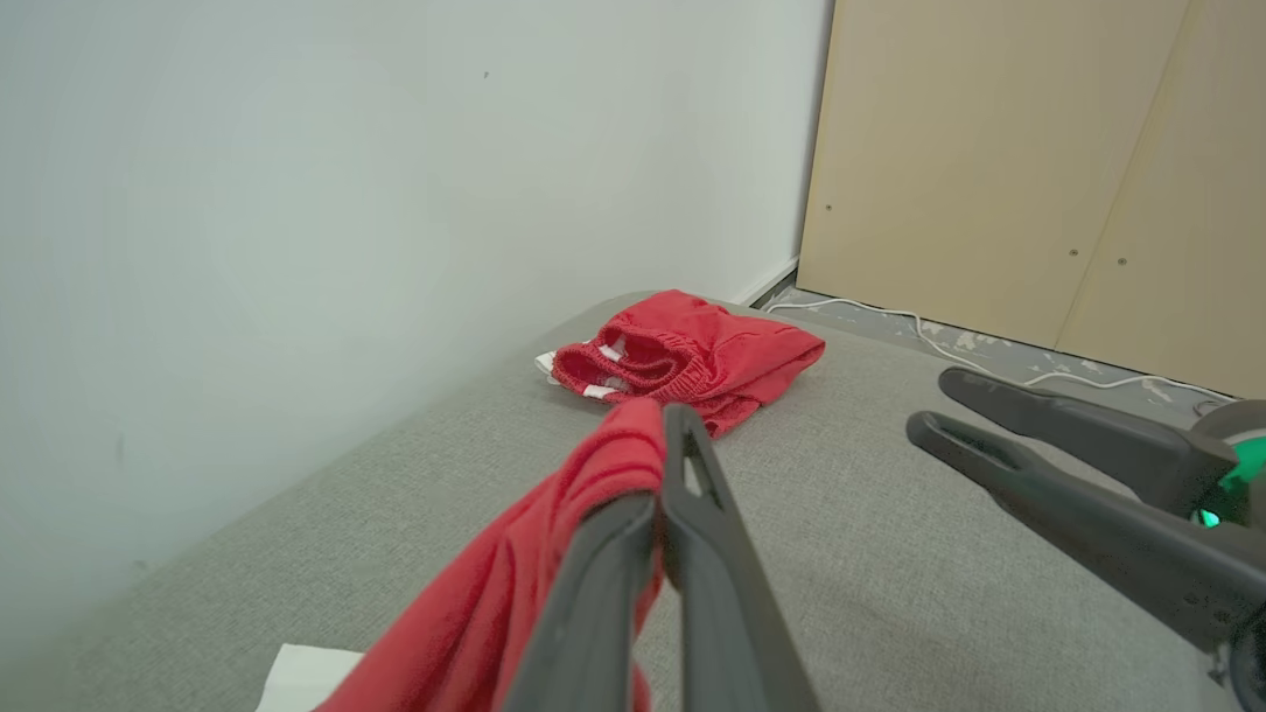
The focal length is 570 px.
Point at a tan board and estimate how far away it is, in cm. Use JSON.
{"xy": [995, 57], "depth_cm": 100.2}
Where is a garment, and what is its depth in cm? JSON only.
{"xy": [679, 351], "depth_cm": 38.1}
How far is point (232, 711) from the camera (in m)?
0.217
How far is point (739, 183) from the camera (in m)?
1.053
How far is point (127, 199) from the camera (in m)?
0.340
